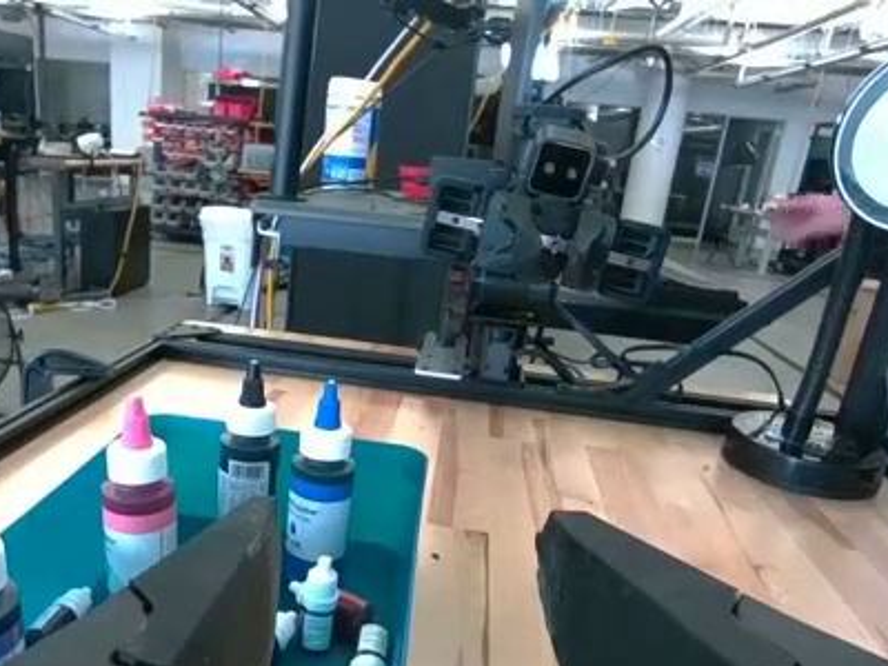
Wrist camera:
* **TCP lateral offset to the small white-capped blue bottle at <323, 467> (centimetres; count right as positive):** -2.6
* **the teal bin at <56, 536> horizontal offset from tool tip (centimetres; positive means right):** -16.3
* **the teal bin at <56, 536> ahead of fingertips along the tool axis (centimetres):** 22.8
